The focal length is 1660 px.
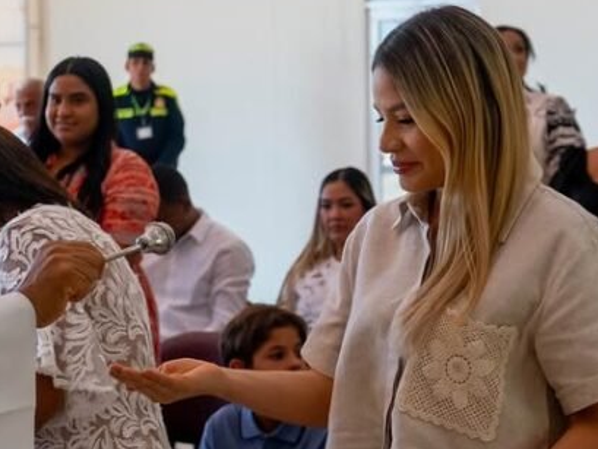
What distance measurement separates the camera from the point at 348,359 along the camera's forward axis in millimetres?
2138

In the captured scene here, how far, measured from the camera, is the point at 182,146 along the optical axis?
9459mm

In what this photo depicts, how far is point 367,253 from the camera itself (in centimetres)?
218

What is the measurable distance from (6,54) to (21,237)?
827cm

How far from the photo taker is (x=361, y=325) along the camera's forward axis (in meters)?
2.14

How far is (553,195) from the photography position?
2063 millimetres

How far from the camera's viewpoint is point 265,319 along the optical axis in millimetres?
3974

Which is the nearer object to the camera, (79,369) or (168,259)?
(79,369)

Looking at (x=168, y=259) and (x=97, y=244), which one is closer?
(x=97, y=244)

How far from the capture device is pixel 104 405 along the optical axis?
226cm

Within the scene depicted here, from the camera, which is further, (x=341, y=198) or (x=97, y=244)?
(x=341, y=198)

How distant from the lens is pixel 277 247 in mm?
9679

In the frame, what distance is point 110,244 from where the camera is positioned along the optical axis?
7.52 ft

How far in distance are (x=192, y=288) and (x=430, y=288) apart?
3640 millimetres

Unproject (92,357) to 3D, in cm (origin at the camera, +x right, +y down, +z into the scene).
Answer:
(-28, 18, 225)

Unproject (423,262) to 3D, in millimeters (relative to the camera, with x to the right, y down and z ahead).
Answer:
(157, 48, 2107)

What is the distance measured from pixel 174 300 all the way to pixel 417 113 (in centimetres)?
374

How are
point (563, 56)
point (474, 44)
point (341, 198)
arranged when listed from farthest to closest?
point (563, 56), point (341, 198), point (474, 44)

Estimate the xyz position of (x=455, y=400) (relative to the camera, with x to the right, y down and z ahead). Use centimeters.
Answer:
(19, 21, 202)

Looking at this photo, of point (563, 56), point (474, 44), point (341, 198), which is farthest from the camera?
point (563, 56)

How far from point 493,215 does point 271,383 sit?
0.41 m

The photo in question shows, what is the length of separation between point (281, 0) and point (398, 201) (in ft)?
24.8

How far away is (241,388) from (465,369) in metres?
0.34
